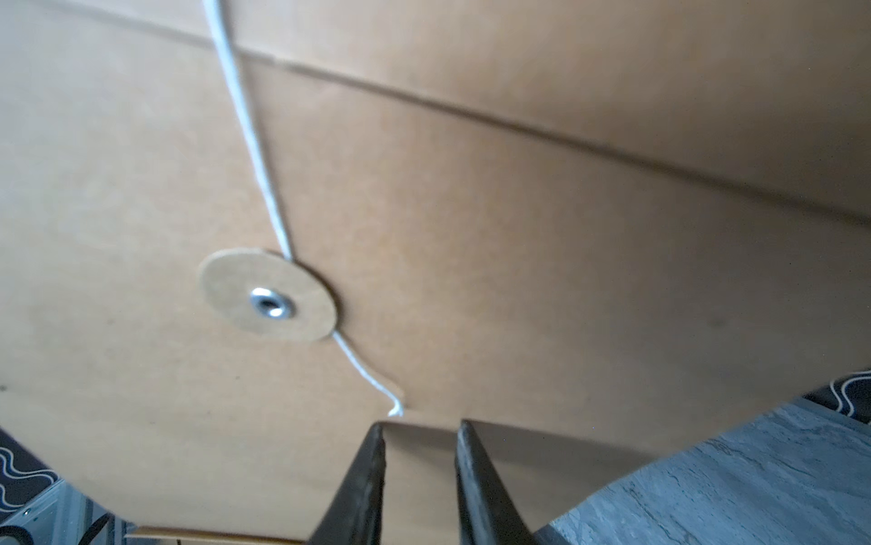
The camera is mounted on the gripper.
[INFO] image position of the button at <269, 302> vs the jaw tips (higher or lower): higher
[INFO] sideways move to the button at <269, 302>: left 3.4 centimeters
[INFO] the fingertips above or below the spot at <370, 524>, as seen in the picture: above
